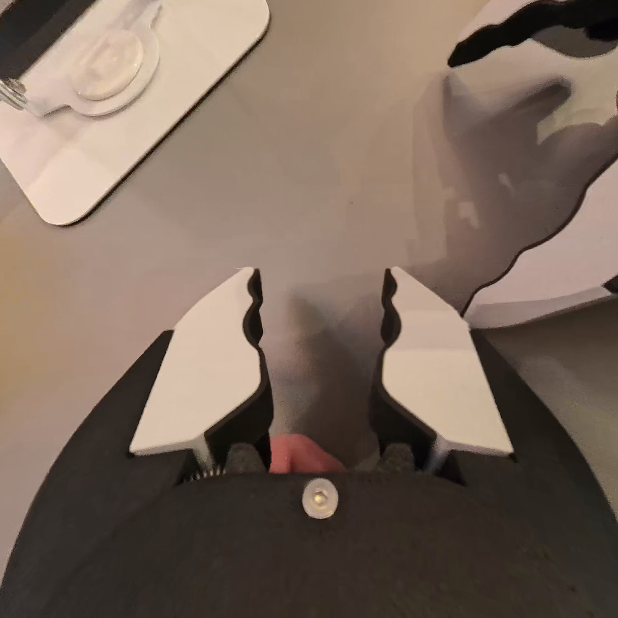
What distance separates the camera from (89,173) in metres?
0.216

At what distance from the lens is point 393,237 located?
0.505 ft

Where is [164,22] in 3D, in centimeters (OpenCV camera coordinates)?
(-11.3, -22.7, 22.6)

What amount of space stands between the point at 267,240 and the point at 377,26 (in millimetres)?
158

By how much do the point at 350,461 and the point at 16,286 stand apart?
10.03 inches

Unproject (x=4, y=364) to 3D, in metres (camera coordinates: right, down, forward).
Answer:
(-0.201, 0.036, 0.208)

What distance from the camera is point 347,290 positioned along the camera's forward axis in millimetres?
156

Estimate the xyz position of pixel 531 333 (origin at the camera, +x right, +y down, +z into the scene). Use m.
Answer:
(0.102, 0.011, 0.130)

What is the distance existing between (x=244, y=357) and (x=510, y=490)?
6.5 cm

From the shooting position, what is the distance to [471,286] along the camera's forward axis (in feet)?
0.458

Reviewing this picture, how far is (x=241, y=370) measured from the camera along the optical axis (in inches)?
3.09

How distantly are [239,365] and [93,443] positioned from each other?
1.30 inches

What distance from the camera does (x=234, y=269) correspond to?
6.92 inches

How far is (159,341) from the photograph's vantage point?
8.9 cm

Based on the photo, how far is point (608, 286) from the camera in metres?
0.083

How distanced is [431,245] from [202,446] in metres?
0.135

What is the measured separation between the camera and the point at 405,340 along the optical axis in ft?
0.279

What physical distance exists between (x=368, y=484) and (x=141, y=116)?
0.270 metres
